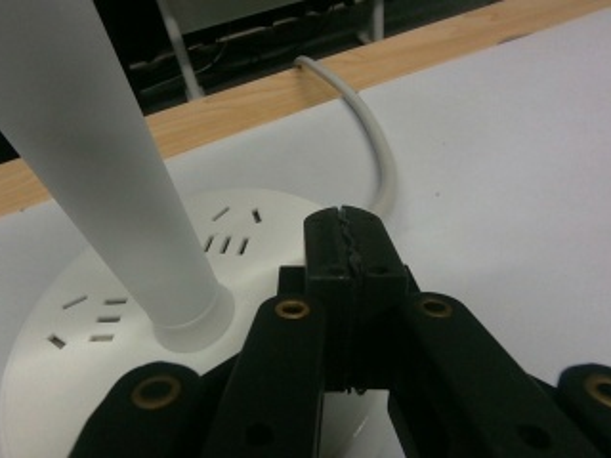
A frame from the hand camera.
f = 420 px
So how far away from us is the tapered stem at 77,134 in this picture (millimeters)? 68 mm.
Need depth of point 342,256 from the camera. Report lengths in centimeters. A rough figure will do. 8 cm.
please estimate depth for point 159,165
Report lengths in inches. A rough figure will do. 3 in.
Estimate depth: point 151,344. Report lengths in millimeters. 118 mm.
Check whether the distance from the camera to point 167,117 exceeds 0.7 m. No.
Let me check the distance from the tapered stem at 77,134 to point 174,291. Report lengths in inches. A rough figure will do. 2 in.
